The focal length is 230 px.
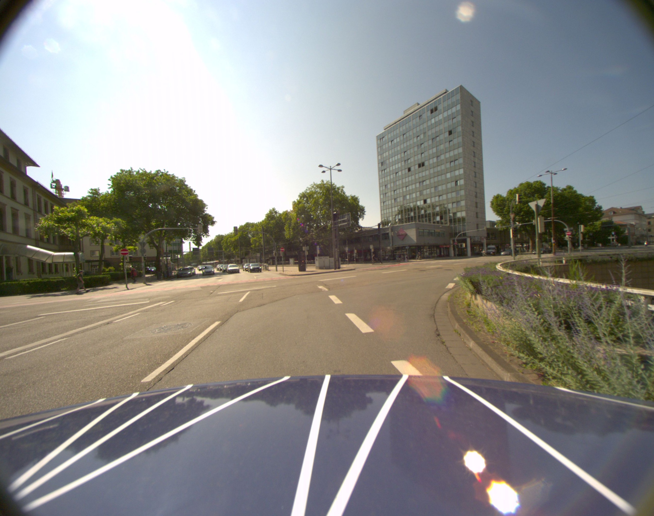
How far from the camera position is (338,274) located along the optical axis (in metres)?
22.2

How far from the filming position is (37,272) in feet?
92.8

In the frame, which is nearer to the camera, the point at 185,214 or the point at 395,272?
the point at 395,272

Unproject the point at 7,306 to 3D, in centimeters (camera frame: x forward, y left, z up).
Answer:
(1381, 1928, -274)

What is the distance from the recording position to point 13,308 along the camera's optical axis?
42.0ft

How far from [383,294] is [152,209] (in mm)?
46872

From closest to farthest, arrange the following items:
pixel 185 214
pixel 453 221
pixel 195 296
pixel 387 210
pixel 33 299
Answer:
pixel 195 296 < pixel 33 299 < pixel 185 214 < pixel 453 221 < pixel 387 210

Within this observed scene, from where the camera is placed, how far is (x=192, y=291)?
47.3 ft

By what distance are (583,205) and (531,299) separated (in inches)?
4062

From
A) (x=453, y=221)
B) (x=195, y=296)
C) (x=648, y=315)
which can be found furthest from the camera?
(x=453, y=221)

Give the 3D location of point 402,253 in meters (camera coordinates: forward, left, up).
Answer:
(57.00, -18.48, 1.79)

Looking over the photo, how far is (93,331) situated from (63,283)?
69.8ft

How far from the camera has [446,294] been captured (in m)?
9.05

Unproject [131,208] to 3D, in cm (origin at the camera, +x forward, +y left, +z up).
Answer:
(3527, 3029, 802)

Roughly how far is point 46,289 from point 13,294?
1.77 meters

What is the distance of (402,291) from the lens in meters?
10.1

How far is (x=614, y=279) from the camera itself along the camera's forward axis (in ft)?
40.5

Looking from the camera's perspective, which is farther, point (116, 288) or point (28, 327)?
point (116, 288)

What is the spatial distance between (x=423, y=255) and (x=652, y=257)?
4886 cm

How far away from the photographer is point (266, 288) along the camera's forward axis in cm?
1375

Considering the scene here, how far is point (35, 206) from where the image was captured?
2877cm

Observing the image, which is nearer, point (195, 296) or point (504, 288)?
point (504, 288)

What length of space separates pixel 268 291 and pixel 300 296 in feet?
9.74
